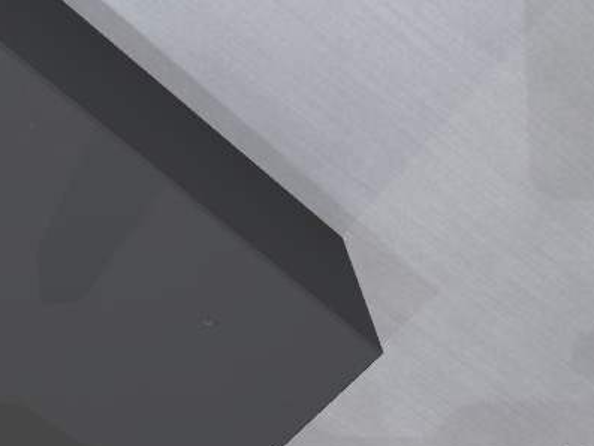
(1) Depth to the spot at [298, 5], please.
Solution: 5.1 inches.
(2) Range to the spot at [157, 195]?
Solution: 3.9 inches.
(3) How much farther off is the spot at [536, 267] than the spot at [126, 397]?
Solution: 1.7 inches.
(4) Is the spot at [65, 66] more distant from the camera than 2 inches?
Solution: Yep.
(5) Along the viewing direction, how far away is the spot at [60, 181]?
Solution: 3.8 inches.
